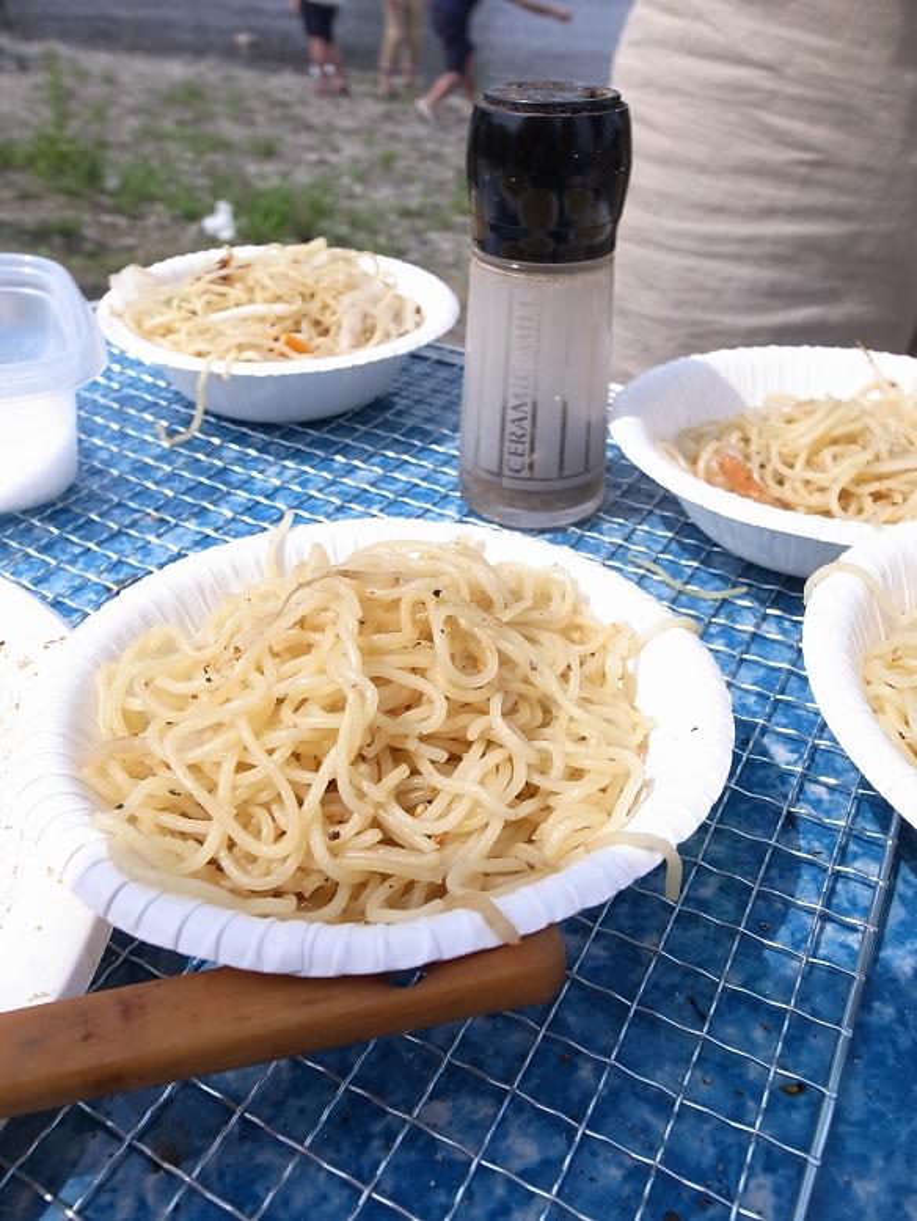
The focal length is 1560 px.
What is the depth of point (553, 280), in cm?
49.2
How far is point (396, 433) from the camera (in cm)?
61.0
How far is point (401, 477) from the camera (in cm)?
57.6
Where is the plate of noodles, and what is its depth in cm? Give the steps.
Position in the image: (371, 746)
Edges: (32, 777), (729, 714)
Apparent span = √((729 - 32)² + (777 - 714)²) = 700 px
Physical span ≈ 18.0 cm
Distance from the camera = focal length · physical span / apparent span = 1560 · 18.0 / 700 = 40.1 cm
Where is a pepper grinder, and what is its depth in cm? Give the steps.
Position in the image: (542, 300)
Edges: (529, 526), (551, 83)
Apparent span = √((551 - 529)² + (526 - 83)²) = 444 px
Physical span ≈ 14.2 cm
Distance from the camera = focal length · physical span / apparent span = 1560 · 14.2 / 444 = 49.9 cm
